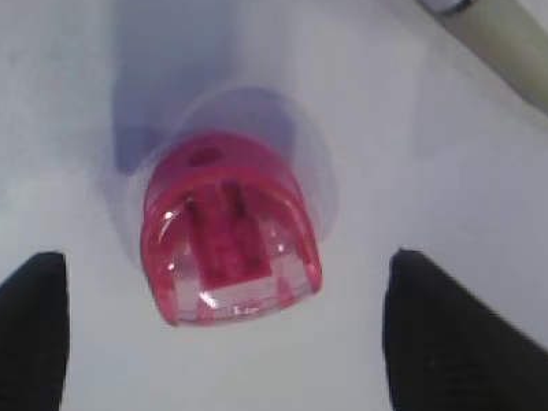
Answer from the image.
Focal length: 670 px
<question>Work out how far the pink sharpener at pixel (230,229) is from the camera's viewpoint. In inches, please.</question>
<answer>5.4 in</answer>
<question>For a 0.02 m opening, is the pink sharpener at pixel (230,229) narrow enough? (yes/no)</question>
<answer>no</answer>
